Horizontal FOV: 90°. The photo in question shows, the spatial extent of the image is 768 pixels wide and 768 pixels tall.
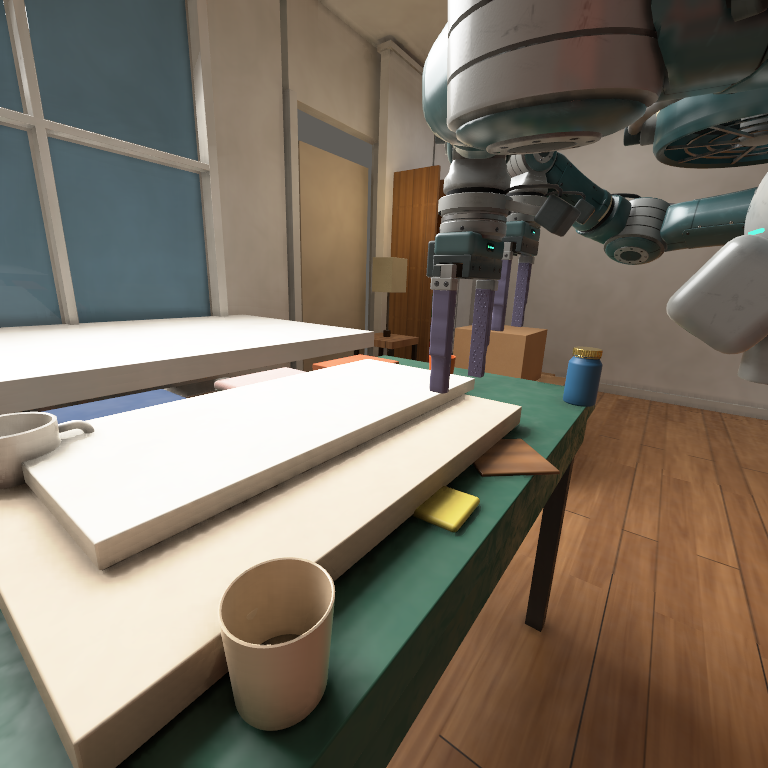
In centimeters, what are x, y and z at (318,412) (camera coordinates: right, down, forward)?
(-10.0, 4.4, 58.5)

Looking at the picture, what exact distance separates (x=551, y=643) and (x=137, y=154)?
2484 mm

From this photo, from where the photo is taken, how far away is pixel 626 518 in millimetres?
1772

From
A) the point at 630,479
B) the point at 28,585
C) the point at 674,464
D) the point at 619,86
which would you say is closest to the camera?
the point at 619,86

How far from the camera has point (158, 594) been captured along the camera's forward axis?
0.274 metres

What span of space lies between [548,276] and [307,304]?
2.672 meters

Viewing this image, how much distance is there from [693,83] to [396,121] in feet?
11.021

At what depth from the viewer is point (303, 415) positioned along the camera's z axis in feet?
1.870

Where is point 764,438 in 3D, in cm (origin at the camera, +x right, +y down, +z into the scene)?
(280.3, 40.2, 281.8)

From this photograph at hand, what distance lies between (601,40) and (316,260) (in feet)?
9.434

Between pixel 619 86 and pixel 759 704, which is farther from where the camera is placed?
pixel 759 704

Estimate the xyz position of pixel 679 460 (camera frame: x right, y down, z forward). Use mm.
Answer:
(1855, 480, 2400)

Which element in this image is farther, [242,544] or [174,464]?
[174,464]

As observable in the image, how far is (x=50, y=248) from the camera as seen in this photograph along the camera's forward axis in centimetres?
158.8

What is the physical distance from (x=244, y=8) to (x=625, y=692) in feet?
10.825

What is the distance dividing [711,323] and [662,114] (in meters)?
0.379

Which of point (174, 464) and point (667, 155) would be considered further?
point (667, 155)

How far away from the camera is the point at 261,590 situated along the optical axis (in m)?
0.267

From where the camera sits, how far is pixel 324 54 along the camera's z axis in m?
2.497

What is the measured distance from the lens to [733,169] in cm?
309.1

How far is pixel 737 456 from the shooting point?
98.02 inches

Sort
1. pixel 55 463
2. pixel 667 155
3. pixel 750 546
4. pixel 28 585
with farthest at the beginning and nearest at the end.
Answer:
pixel 750 546, pixel 667 155, pixel 55 463, pixel 28 585

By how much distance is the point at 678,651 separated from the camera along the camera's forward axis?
112.6cm
